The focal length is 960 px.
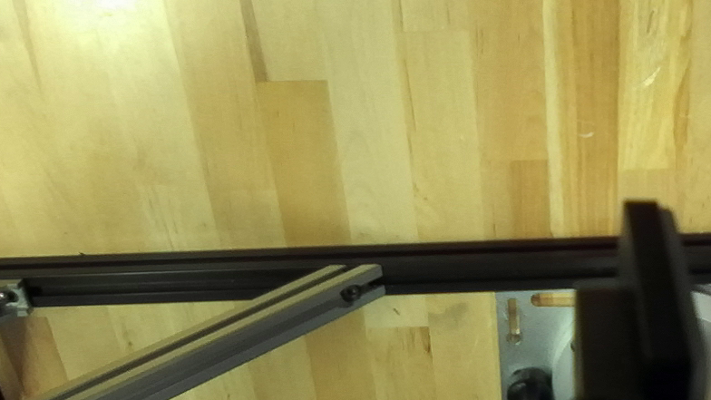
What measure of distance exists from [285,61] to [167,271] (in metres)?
0.133

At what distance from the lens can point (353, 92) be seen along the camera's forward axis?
0.487 meters

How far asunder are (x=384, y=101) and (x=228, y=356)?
14.4cm

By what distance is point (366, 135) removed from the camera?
49.5 centimetres

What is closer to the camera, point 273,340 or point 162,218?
point 273,340

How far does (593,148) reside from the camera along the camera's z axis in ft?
1.560

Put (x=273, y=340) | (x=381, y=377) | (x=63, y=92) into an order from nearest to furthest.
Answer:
(x=273, y=340) → (x=63, y=92) → (x=381, y=377)

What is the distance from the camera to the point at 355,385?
0.569 metres

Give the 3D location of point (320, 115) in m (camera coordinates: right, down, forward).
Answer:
(-0.016, -0.041, 0.495)

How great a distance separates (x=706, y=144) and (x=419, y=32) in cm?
15.2

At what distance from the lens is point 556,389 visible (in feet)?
1.776

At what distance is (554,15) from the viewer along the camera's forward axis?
1.475ft

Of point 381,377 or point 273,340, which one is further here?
point 381,377

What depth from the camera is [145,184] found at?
0.530m

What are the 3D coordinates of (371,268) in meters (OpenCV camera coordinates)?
(0.009, 0.036, 0.502)

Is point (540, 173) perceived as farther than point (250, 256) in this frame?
No

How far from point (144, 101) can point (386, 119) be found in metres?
0.119

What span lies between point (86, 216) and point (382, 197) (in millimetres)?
158

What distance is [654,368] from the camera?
0.102 m

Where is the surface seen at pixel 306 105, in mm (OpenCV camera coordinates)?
(-23, -46, 494)

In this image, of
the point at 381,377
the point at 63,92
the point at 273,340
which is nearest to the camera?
the point at 273,340

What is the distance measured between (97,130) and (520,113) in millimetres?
212

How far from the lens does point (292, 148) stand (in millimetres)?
506
